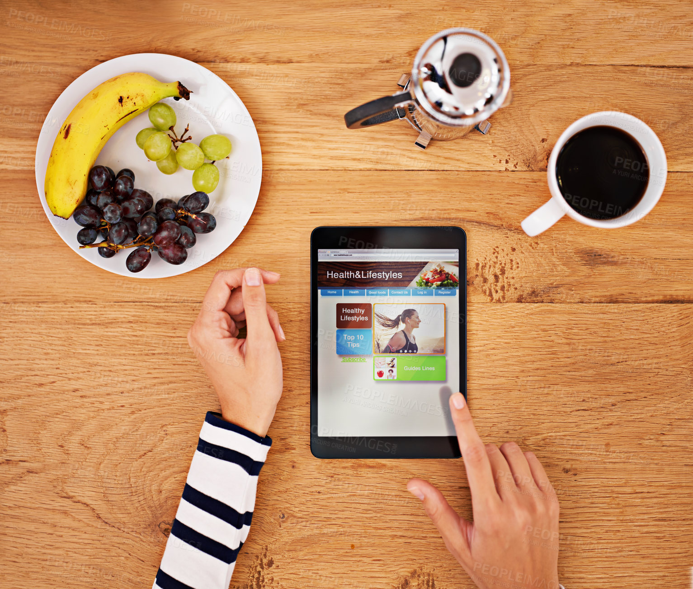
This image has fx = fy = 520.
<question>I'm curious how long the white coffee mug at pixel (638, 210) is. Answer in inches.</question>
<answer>5 in</answer>
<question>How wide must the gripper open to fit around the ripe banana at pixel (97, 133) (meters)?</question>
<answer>0.04 m</answer>
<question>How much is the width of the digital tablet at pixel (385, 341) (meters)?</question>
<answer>0.14 m</answer>
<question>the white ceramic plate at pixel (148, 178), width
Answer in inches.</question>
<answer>8 in</answer>
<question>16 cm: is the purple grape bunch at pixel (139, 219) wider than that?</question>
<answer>no</answer>
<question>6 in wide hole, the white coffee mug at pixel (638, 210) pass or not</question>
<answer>yes</answer>
